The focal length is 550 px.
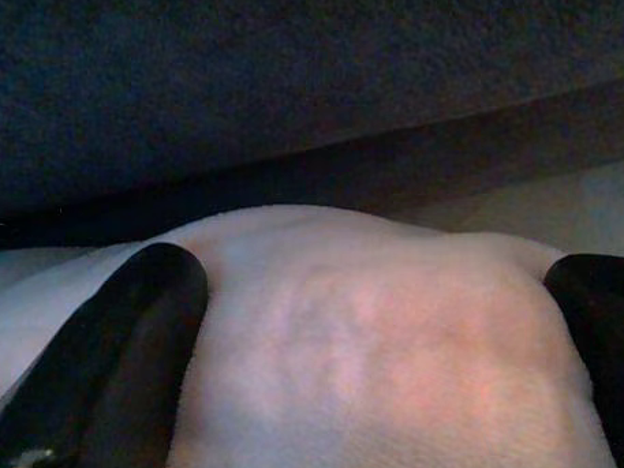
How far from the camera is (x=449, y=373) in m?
0.07

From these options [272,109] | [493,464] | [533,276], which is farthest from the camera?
[272,109]

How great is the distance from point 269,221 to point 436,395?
5.7cm

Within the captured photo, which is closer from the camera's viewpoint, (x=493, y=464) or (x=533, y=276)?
(x=493, y=464)

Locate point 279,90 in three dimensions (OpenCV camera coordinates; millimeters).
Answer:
(-6, -28, 107)

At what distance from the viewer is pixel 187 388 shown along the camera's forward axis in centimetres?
8.3

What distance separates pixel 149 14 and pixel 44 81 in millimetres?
25

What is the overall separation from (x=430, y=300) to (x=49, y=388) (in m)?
0.05

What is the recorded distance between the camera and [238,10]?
83mm

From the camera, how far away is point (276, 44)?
9.1 centimetres

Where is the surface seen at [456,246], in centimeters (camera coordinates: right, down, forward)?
(2.5, 0.2, 9.4)

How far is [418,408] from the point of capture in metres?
0.07

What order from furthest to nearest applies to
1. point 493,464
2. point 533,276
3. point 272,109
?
point 272,109
point 533,276
point 493,464

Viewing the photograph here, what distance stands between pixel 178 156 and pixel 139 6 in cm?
5.0

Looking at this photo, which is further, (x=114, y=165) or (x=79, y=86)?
(x=114, y=165)

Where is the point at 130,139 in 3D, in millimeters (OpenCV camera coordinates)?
(-39, -20, 117)

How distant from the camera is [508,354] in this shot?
77 mm

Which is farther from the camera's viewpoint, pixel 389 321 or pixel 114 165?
pixel 114 165

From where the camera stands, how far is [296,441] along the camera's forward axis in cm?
7.3

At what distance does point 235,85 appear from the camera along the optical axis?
0.338 feet

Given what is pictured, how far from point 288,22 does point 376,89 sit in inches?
1.10

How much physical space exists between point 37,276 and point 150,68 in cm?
6.5

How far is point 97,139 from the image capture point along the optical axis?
0.11m
